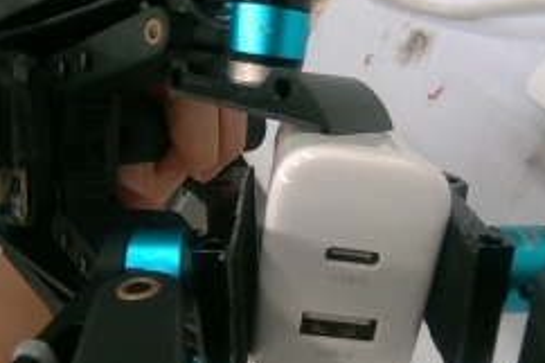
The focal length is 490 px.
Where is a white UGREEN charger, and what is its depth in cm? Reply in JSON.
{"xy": [356, 199], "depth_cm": 9.0}
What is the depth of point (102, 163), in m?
0.15
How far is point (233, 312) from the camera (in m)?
0.09
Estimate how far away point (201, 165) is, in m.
0.18
